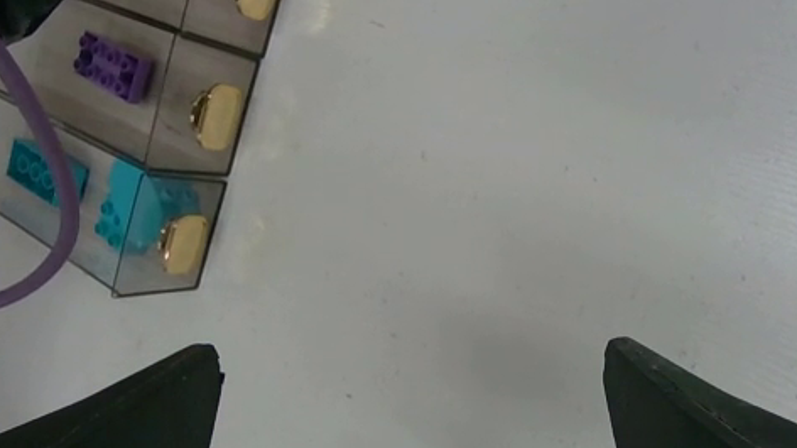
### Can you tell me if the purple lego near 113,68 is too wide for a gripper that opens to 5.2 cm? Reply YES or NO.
NO

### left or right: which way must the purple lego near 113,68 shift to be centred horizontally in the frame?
right

